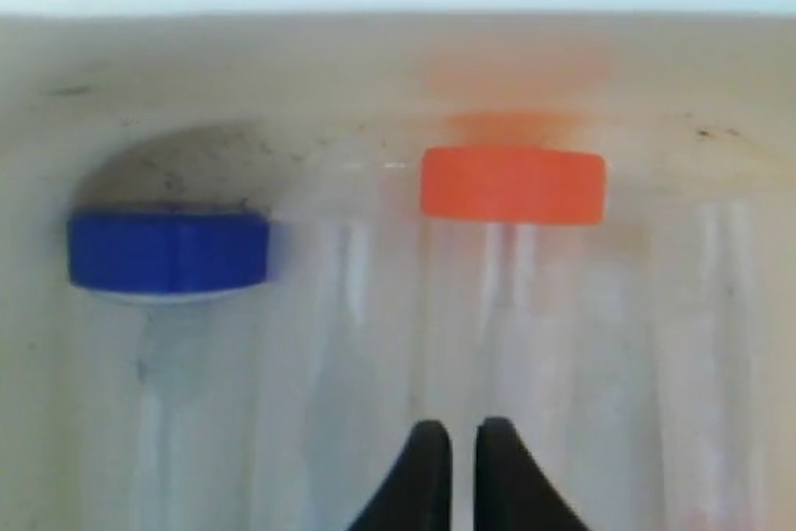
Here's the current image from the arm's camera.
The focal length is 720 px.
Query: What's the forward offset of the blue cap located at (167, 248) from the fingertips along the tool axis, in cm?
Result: 1.0
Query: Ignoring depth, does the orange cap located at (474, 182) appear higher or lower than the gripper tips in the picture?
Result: higher
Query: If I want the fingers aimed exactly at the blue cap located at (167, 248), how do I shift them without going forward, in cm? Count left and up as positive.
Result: +4.7, +3.6
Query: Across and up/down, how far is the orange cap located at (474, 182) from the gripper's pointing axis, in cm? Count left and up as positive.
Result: -0.2, +4.5
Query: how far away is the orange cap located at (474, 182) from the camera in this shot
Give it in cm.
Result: 12.2
